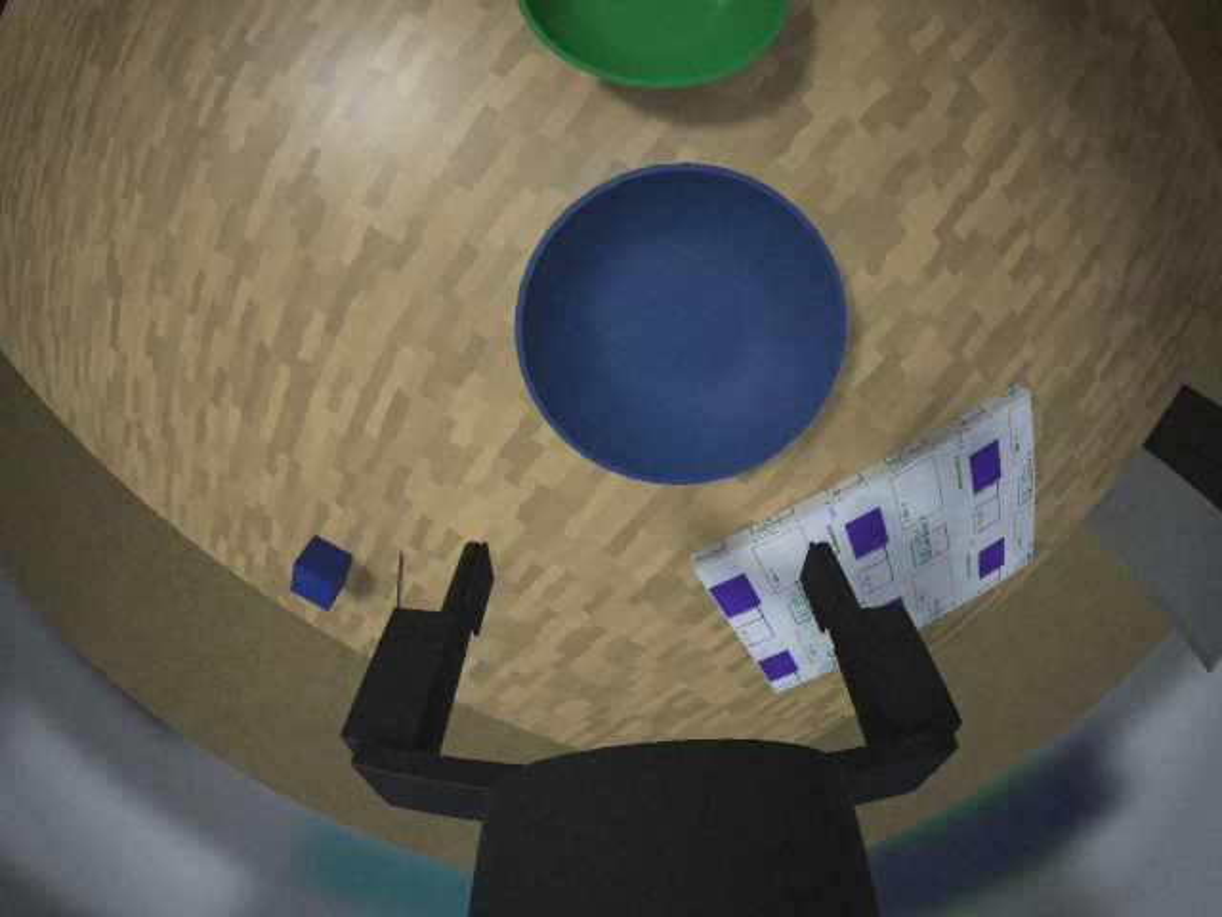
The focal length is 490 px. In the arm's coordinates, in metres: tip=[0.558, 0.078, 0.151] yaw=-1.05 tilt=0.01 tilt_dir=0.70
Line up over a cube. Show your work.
Cube: at (319, 572)
Where the gripper would land: (638, 409)
Gap right in the image ≈ -0.200 m
Gap up in the image ≈ -0.101 m
Image right, in the arm's axes = (cos(yaw), sin(yaw)) = (cos(-1.05), sin(-1.05)) = (0.498, -0.867)
Image up, in the arm's axes = (-sin(yaw), cos(yaw)) = (0.867, 0.498)
Move = gap right · image right + gap up · image up = -0.200 · (0.498, -0.867) + (-0.101) · (0.867, 0.498) = (-0.187, 0.123) m
New position = tip + move = (0.558, 0.078) + (-0.187, 0.123) = (0.371, 0.201) m
Length of the move = √((-0.187)² + 0.123²) = 0.224 m
Lined up to begin with (within 0.02 m)? 0.224 ≥ 0.02, so no
